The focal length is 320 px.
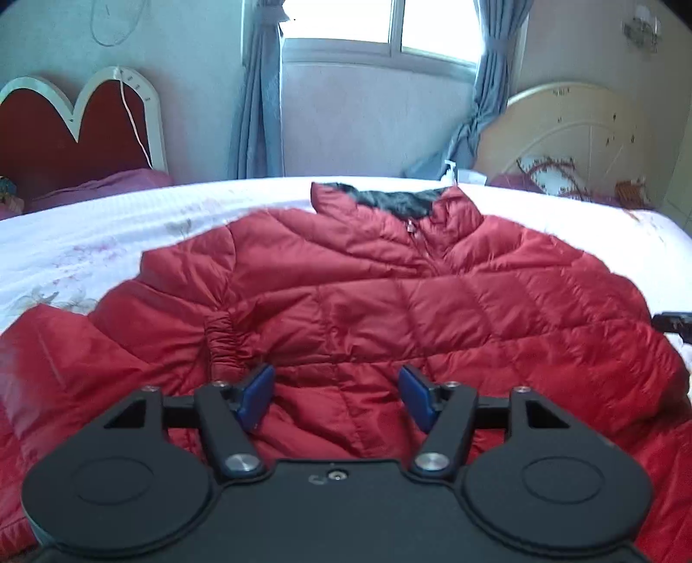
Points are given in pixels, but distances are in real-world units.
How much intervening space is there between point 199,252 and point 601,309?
1.125ft

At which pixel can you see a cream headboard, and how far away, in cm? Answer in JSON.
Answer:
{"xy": [571, 130], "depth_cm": 112.7}

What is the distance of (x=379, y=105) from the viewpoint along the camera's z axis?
3.635 feet

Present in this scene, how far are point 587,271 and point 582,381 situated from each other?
17.5 centimetres

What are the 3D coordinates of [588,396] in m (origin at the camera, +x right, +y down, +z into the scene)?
(0.154, 0.064, 0.148)

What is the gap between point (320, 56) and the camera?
96.7 cm

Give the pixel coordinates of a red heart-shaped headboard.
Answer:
[64,130]

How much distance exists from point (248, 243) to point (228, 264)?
0.027m

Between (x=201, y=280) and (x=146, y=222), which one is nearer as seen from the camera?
(x=201, y=280)

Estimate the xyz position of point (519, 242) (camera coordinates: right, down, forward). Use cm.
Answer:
(18.2, -5.2, 28.9)

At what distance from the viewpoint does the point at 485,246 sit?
275 mm

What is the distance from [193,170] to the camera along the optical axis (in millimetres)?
1129

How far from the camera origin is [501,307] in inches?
8.19

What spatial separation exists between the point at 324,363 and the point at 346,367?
0.012m

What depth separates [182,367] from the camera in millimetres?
155

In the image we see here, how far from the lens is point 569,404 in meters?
0.146

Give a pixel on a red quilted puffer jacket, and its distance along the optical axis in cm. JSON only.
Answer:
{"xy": [389, 295], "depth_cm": 21.1}

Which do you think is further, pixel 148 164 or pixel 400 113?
pixel 400 113

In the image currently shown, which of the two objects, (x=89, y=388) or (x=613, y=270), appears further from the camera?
(x=613, y=270)

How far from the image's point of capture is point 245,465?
0.193ft
